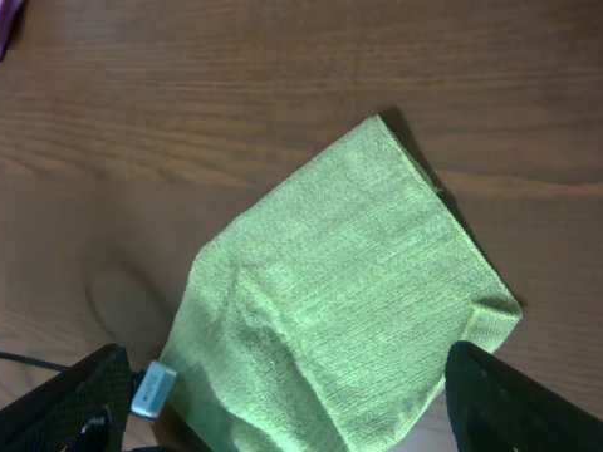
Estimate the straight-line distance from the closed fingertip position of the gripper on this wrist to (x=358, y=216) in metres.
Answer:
0.227

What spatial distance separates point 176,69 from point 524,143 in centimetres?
29.4

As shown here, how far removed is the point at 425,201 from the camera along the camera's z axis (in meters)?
0.296

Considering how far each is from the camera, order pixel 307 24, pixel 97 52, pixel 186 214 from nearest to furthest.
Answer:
pixel 307 24 → pixel 186 214 → pixel 97 52

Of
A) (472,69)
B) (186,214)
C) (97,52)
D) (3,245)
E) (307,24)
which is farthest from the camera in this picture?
(3,245)

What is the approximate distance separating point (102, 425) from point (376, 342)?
252mm

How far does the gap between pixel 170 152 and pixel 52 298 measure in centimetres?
21.1

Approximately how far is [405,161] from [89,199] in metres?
0.309

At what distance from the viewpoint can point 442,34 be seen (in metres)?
0.294

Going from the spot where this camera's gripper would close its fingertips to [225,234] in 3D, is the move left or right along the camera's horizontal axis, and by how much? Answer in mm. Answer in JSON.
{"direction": "left", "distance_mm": 61}

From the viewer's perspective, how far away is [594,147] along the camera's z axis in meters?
0.264

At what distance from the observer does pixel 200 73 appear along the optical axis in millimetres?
361

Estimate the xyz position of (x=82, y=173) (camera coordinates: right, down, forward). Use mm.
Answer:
(-226, -54, 408)

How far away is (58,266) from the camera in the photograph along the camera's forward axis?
0.417m

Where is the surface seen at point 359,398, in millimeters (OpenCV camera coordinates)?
(44, 131, 312)

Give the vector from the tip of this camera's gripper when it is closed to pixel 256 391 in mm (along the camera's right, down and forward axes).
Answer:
(-33, 104, 244)

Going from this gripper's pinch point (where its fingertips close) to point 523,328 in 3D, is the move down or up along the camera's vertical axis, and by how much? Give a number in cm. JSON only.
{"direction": "down", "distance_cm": 3.4}

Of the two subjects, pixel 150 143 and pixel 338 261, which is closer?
pixel 338 261

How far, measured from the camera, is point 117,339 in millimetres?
391

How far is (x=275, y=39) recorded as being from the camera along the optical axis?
0.337 meters

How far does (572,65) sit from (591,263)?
0.127m

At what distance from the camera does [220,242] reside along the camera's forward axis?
348 mm

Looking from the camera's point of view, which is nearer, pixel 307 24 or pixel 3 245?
pixel 307 24

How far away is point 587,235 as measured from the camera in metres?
0.265

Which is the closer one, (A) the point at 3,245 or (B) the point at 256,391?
(B) the point at 256,391

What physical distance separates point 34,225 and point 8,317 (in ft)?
0.369

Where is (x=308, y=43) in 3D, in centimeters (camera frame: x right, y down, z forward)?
(0.5, -14.7, 32.8)
